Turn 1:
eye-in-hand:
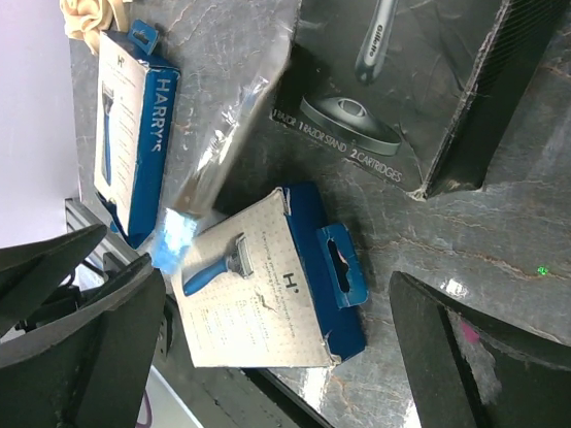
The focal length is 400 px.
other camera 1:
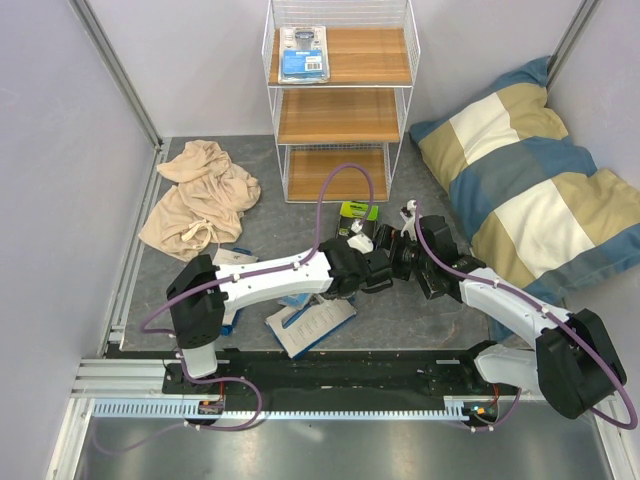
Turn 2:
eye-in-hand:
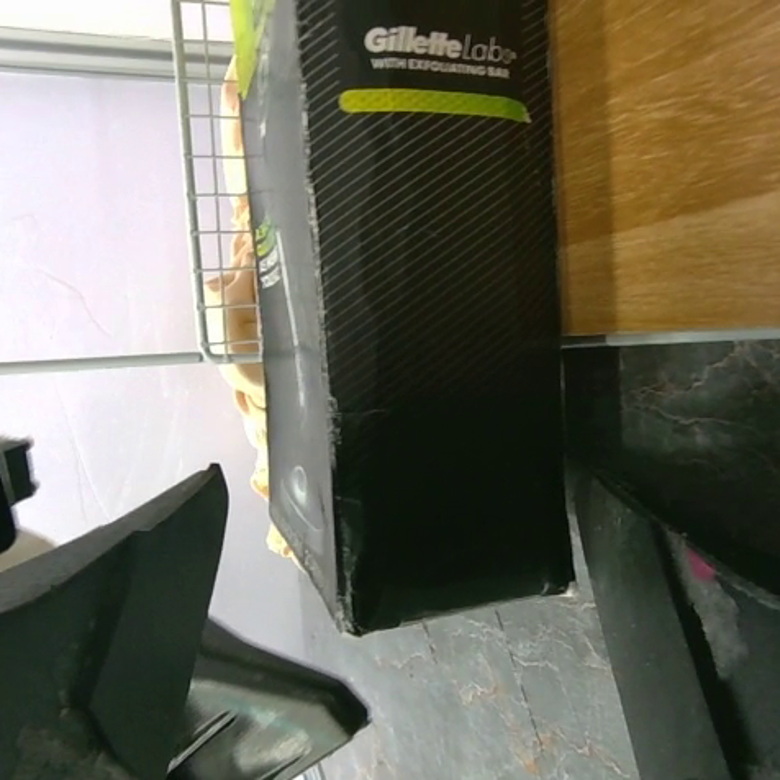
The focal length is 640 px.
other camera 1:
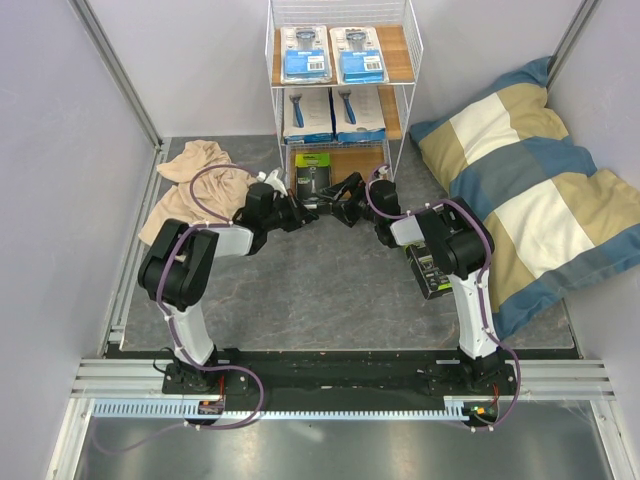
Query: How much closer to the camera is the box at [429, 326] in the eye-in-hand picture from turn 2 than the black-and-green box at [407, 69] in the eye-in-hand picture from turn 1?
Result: 39 mm
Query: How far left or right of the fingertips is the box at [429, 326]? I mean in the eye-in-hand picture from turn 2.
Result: right: 6 mm
